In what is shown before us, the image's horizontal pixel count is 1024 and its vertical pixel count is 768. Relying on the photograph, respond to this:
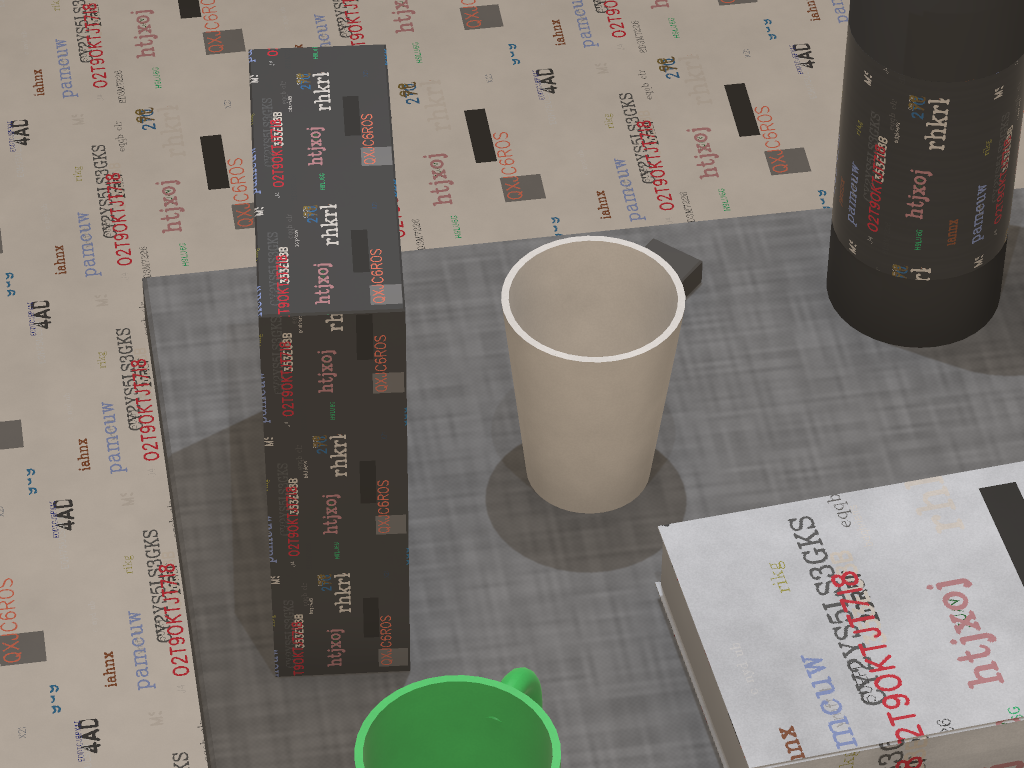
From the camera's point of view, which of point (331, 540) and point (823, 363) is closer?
point (331, 540)

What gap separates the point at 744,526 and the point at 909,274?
159 mm

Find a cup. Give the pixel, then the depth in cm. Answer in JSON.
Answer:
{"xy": [591, 399], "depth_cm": 166.0}

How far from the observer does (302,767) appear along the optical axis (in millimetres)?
1620

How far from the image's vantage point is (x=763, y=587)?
1.643 meters

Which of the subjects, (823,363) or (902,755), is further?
(823,363)

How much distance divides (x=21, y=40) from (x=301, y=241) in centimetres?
141.7

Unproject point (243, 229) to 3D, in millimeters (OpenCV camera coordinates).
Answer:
(-180, -103, 2782)

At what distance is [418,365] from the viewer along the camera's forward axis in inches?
70.08

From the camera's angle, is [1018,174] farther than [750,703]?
Yes

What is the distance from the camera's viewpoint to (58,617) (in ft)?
8.307

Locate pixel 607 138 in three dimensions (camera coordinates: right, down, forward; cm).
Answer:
(6.6, -16.8, 285.1)

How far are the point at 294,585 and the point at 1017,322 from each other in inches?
14.64

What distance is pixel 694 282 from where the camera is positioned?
181.2 cm

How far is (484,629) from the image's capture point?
65.84 inches

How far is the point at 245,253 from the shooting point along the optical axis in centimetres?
276.6

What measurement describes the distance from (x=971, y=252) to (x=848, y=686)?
0.238 m

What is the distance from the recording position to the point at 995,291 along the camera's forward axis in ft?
5.884
